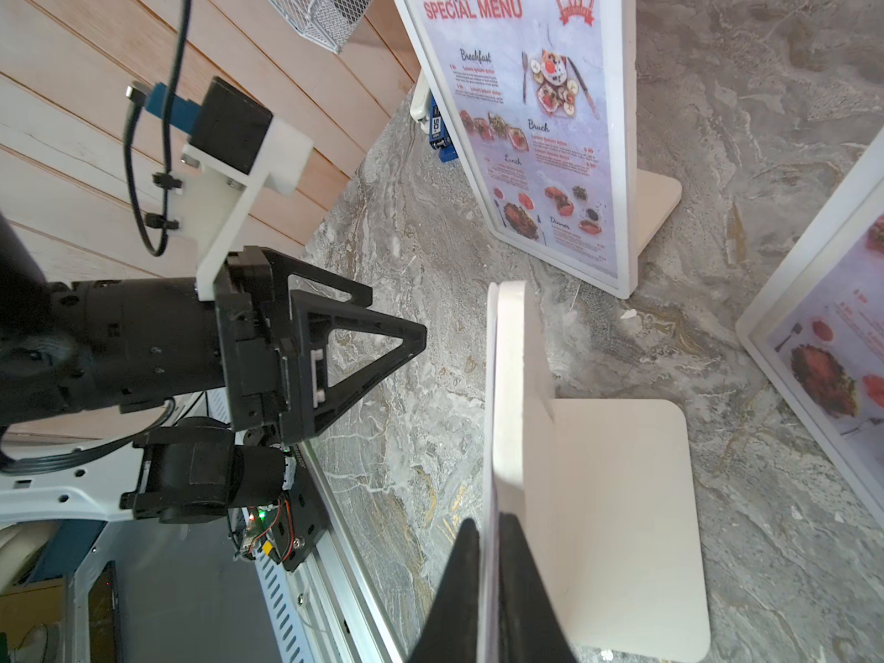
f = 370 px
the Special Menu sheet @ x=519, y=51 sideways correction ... 1.3 cm right
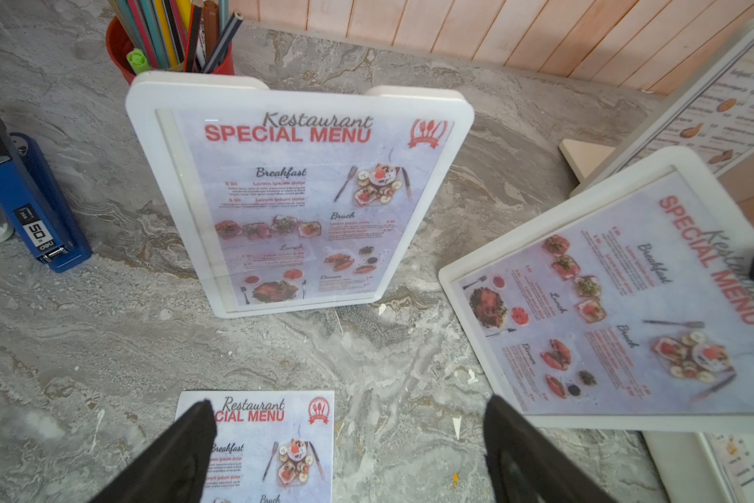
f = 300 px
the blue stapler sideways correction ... 28.7 cm left
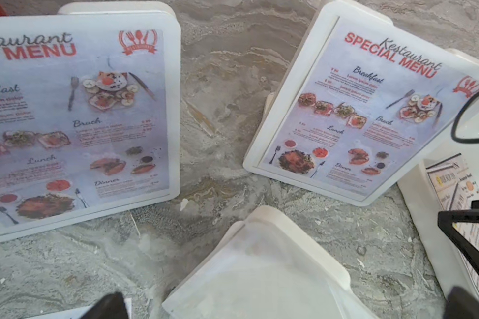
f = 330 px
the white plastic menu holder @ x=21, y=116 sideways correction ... 15.7 cm left
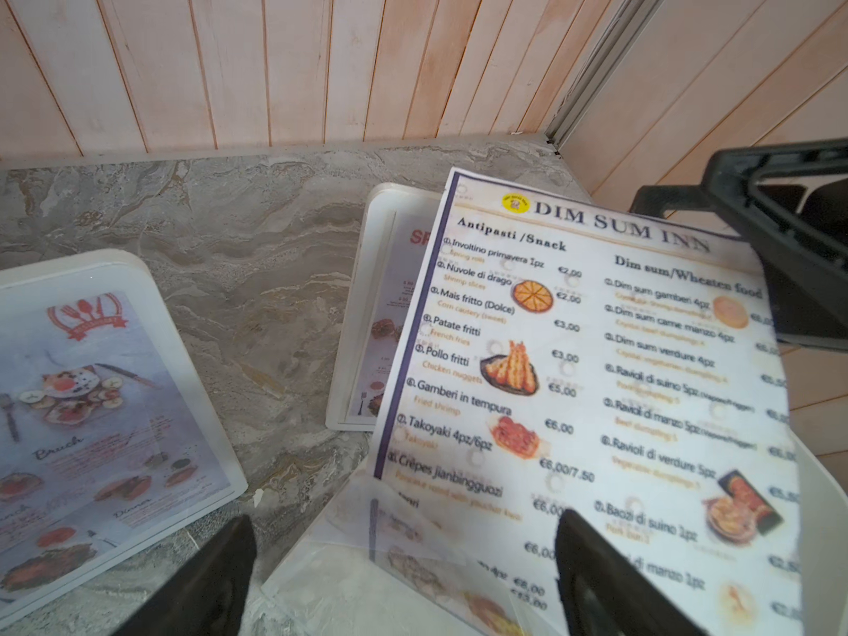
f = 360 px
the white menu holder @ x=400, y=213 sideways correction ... 0.2 cm left
